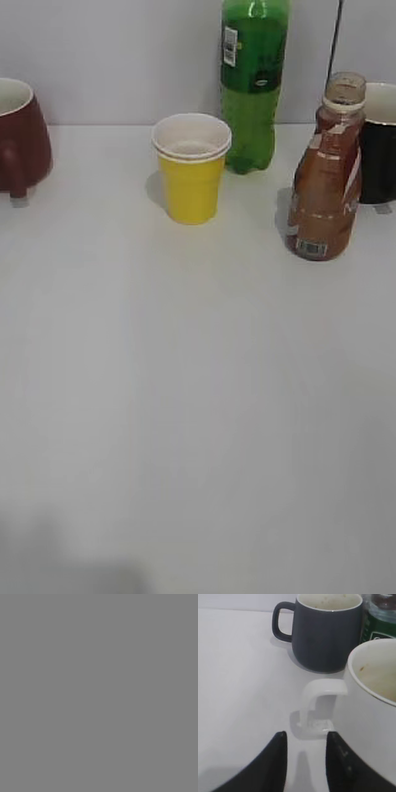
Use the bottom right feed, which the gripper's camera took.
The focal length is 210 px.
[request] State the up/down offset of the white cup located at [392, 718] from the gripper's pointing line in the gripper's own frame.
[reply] Up by 1.1 cm.
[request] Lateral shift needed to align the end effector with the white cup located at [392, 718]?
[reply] Right by 5.2 cm.
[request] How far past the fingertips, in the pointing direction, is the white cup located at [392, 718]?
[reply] 1.2 cm.
